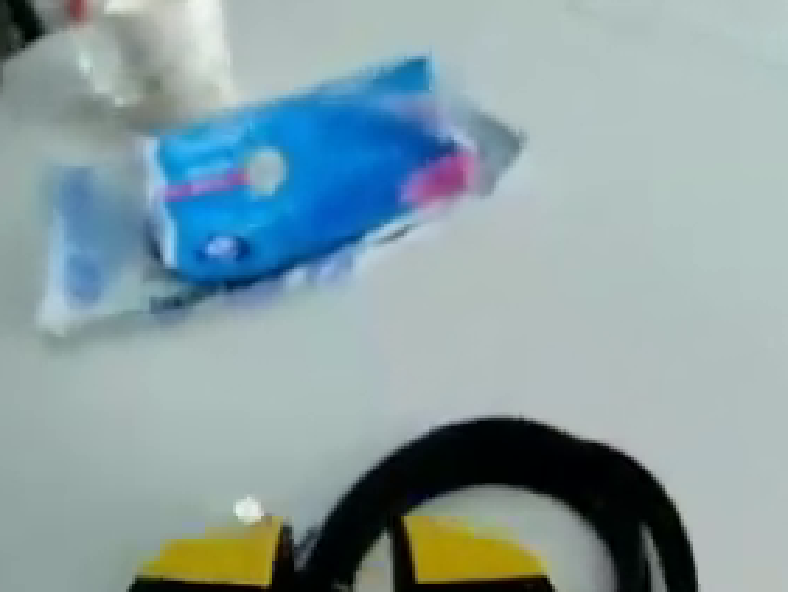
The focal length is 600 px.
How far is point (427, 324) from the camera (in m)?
0.207
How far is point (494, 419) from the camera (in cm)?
16.7
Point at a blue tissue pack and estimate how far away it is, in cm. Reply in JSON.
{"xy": [267, 186], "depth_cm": 24.2}
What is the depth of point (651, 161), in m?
0.253
